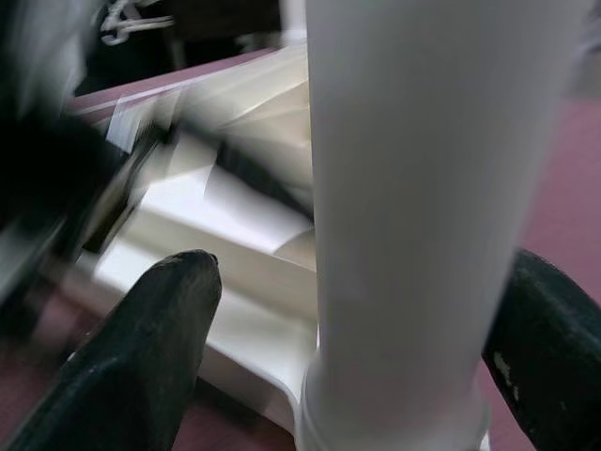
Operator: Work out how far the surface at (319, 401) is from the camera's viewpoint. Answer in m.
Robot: 0.084
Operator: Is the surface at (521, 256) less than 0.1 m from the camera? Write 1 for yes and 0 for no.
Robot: 1
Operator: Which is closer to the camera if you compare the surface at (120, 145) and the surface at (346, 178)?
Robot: surface at (346, 178)
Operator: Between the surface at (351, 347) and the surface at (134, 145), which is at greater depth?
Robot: surface at (134, 145)
